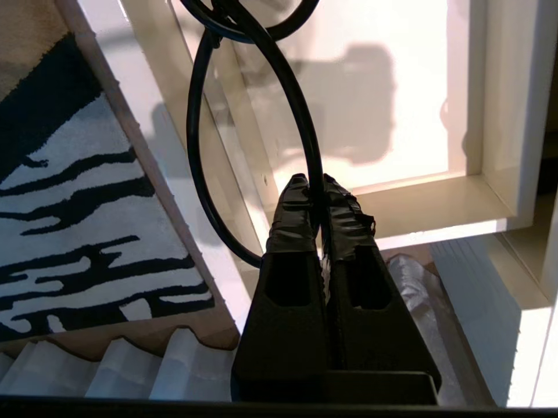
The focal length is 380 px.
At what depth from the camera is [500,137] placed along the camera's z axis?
0.896 feet

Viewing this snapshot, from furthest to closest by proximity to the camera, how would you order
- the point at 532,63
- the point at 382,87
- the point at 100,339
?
the point at 100,339 → the point at 382,87 → the point at 532,63

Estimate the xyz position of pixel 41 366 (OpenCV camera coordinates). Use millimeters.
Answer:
(-591, 394, 926)

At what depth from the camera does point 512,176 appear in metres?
0.261

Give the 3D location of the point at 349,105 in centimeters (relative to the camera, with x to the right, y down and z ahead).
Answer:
(5.7, -8.3, 30.1)

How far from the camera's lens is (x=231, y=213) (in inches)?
9.81

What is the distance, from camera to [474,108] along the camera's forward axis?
11.70 inches

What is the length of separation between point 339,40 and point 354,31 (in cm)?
1.2

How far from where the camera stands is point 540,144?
23.2 cm

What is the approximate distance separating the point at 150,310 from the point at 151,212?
0.280 meters

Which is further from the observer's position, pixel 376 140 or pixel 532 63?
pixel 376 140

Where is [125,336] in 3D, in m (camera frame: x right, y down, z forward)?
(-0.378, 0.316, 0.921)

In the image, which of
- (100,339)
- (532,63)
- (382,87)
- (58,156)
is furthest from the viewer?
(100,339)

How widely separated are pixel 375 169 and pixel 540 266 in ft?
0.474

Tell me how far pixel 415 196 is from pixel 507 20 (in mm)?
144

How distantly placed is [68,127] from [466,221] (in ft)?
2.045

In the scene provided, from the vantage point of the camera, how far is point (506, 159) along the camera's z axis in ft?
0.883

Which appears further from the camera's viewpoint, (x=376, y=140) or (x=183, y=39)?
(x=376, y=140)

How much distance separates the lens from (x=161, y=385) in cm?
78.9

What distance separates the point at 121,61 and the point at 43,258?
78.0 cm

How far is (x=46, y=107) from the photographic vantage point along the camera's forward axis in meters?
0.612

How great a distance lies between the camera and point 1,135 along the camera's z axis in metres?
0.645

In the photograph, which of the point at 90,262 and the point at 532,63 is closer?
the point at 532,63
